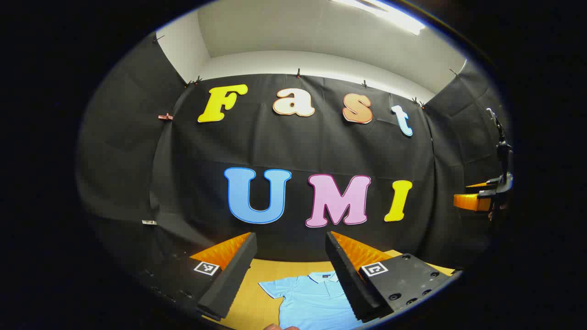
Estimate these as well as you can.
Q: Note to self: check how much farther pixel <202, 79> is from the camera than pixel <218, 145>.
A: About 159 millimeters
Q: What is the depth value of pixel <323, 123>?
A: About 783 millimeters
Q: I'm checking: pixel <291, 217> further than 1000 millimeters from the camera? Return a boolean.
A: False
